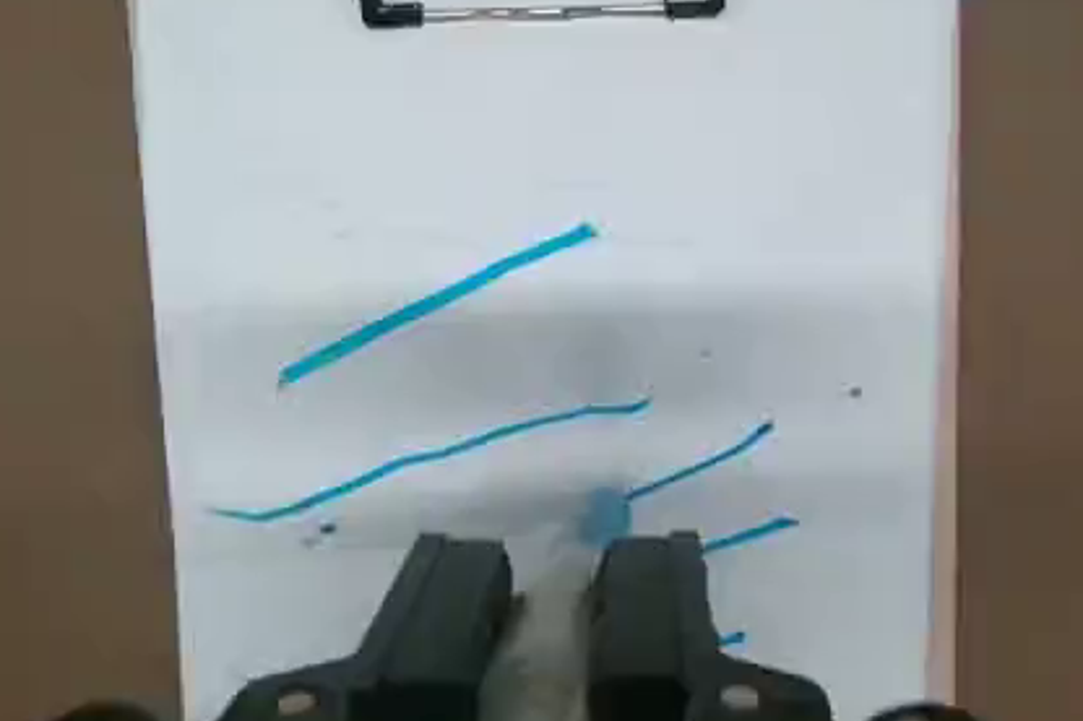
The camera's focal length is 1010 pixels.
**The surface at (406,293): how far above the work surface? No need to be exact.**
~0 mm

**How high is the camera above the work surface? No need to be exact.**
~277 mm

